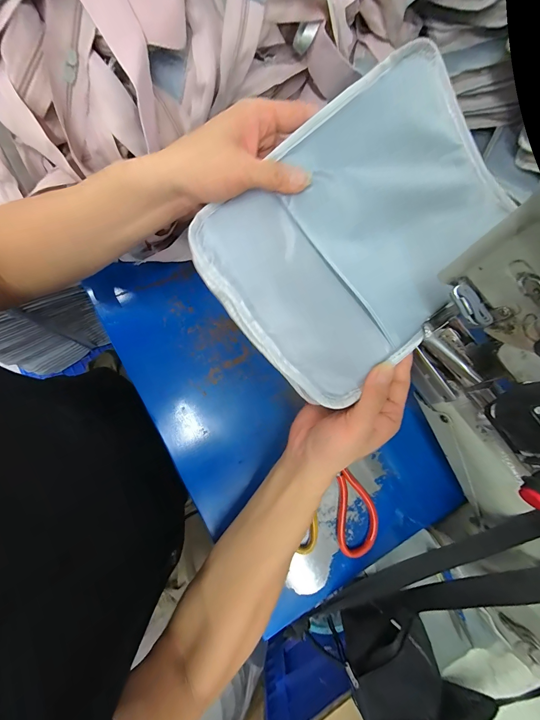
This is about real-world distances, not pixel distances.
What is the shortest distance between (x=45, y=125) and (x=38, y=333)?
1.720 feet

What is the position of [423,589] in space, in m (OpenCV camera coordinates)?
(0.173, 0.262, 0.331)

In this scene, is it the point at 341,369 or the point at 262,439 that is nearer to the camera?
the point at 341,369

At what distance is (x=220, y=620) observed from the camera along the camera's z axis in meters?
0.259

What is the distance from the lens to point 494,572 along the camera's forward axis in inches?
11.35

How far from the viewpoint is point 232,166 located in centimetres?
22.9

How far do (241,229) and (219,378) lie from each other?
21.8 cm

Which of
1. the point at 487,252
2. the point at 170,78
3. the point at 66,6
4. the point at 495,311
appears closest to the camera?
the point at 487,252

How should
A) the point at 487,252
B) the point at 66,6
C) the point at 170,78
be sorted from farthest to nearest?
the point at 170,78 → the point at 66,6 → the point at 487,252

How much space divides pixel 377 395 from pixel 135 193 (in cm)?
27.5

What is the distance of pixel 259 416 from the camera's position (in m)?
0.418

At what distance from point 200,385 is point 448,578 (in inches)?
14.49

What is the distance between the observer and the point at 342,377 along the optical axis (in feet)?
0.883

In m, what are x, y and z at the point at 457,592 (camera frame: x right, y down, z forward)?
(0.194, 0.243, 0.303)

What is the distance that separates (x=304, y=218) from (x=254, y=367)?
0.695 ft

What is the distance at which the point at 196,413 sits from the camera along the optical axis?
416 millimetres

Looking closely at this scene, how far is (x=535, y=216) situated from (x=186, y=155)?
0.235 meters

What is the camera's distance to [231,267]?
265 mm

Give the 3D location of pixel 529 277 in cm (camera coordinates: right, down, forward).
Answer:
(14.4, -4.6, 16.7)

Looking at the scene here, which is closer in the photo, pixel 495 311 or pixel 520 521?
pixel 495 311

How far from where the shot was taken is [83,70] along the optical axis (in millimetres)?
268

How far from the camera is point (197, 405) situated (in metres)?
0.414
